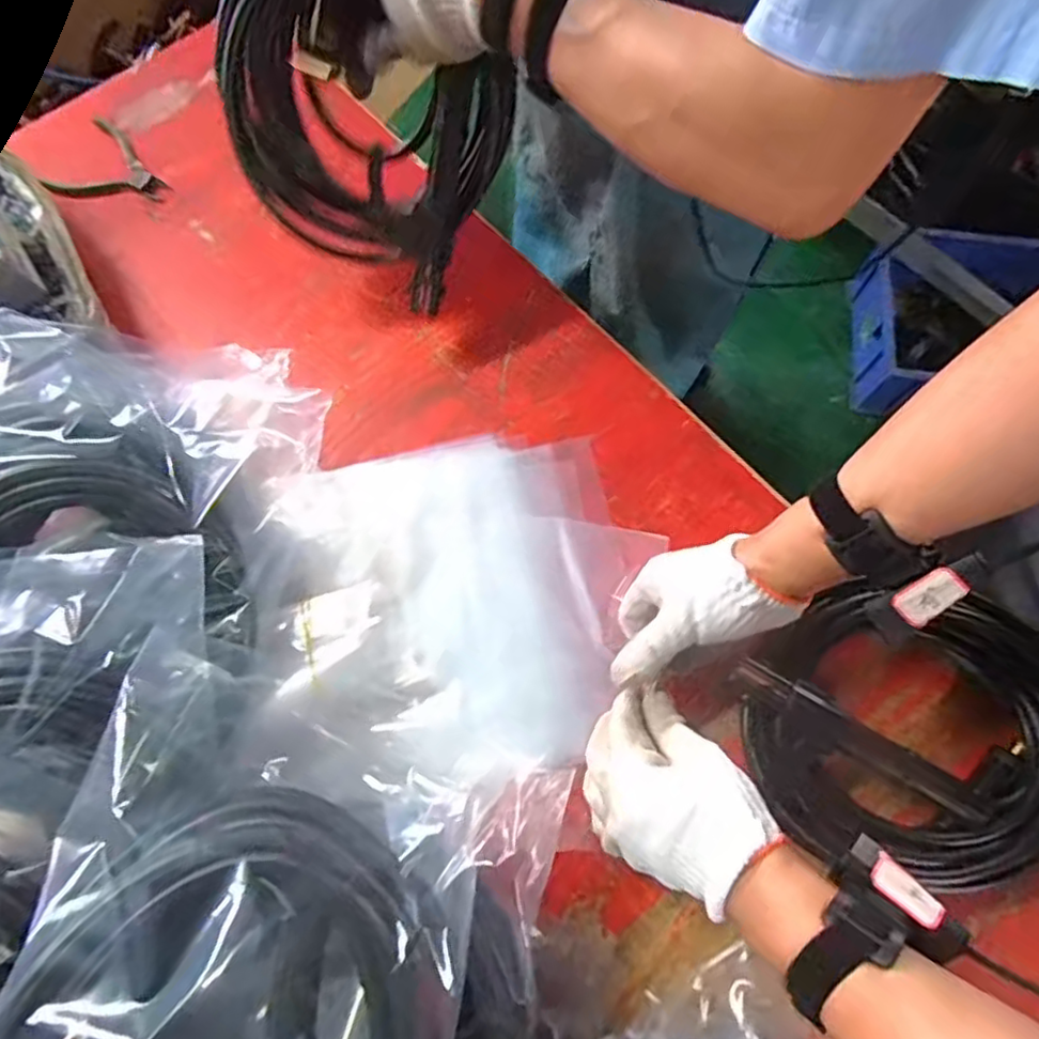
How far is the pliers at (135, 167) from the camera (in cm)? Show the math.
Opposite edges: (93, 119), (169, 189)
True size parallel to the image plane ≈ 10.4 cm
Size in pixels = sqrt((169 - 93)^2 + (189 - 119)^2) = 103 px
Focal length ≈ 670 px
Distance = focal length * true size / size in pixels = 670 * 10.4 / 103 = 67.7 cm
